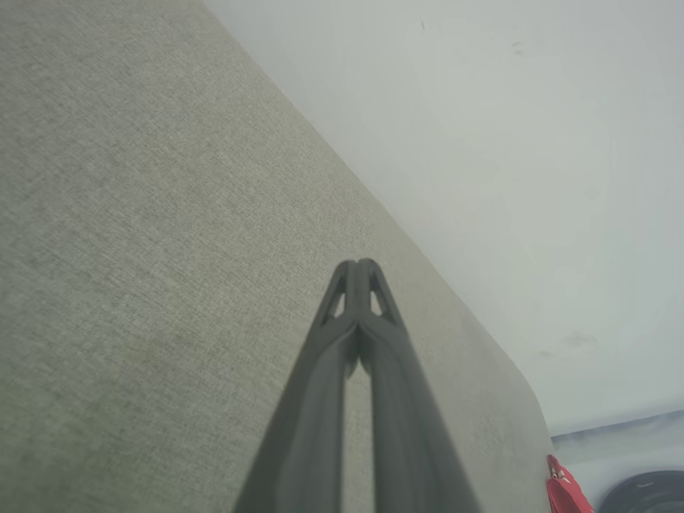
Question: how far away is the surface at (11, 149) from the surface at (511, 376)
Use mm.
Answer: Around 642 mm, point to point.

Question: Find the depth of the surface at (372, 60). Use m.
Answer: About 0.515 m.

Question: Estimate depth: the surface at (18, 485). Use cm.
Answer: Looks like 12.1 cm.

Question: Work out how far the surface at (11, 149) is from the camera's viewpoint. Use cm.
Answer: 15.6 cm from the camera.

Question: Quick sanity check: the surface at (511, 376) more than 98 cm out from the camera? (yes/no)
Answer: no

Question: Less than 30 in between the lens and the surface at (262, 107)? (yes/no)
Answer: yes

